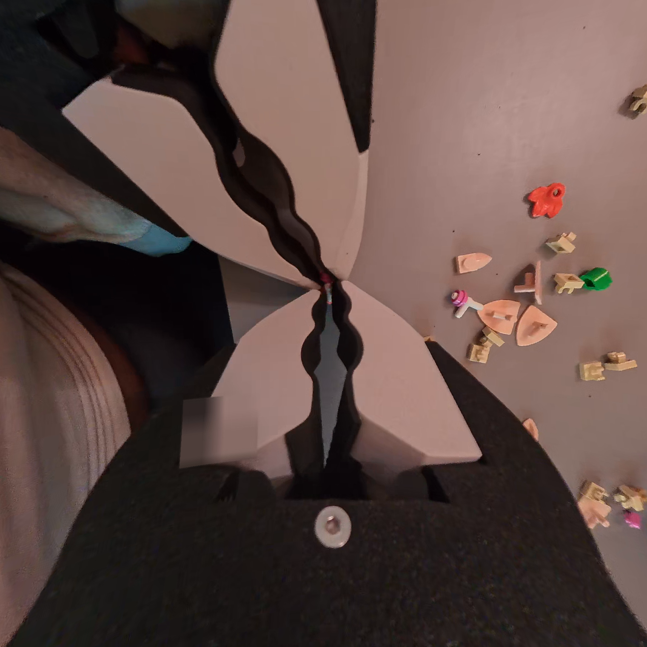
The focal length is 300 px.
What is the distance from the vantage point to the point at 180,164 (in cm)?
8.4

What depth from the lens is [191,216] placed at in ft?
0.314

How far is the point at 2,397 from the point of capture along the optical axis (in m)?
0.126

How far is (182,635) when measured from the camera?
0.134 ft

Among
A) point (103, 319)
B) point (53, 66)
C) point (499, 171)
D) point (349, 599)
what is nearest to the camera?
point (349, 599)

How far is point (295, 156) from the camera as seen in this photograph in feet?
0.275

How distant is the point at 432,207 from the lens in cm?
13.5

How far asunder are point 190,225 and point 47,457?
134 mm

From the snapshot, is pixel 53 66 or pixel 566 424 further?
pixel 566 424

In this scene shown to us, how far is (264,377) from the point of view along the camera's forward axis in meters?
0.083

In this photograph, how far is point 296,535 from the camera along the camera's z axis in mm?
49

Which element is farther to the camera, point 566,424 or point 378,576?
point 566,424

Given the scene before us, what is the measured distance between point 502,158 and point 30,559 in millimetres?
253

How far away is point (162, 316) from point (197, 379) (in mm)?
194

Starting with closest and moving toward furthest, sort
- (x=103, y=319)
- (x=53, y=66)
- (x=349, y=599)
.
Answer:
(x=349, y=599) → (x=53, y=66) → (x=103, y=319)

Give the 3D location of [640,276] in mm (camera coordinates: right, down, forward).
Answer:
(146, -22, 134)

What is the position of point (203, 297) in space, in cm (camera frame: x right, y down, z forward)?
(-10.5, -2.4, 27.0)

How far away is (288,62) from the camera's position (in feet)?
0.224

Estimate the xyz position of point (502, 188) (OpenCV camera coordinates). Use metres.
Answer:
(0.081, -0.061, 0.132)

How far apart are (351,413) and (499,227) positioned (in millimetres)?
117

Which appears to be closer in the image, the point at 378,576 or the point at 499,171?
the point at 378,576

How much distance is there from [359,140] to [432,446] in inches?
3.12

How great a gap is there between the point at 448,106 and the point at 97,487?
0.172 metres
